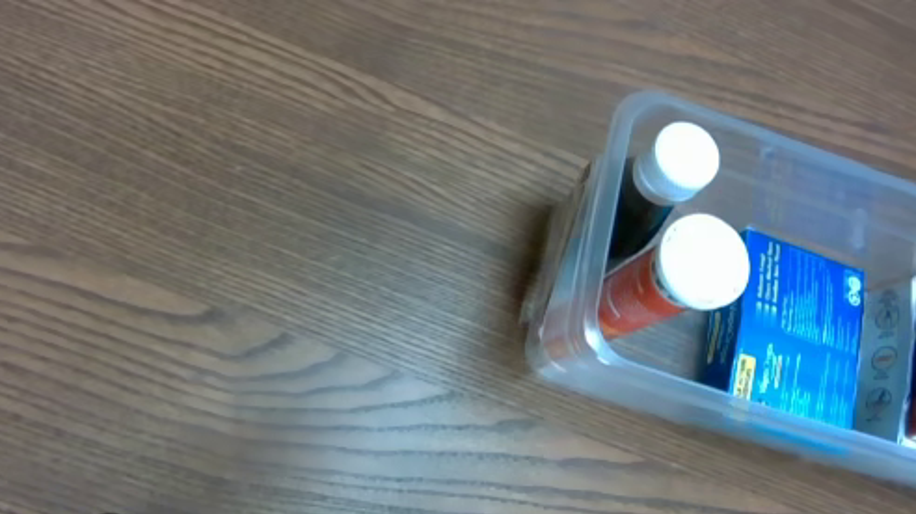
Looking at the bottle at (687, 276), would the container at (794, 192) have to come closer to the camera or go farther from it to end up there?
Closer
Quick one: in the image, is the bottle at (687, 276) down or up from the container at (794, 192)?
Down
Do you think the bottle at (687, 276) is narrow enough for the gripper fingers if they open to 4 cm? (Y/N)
Y
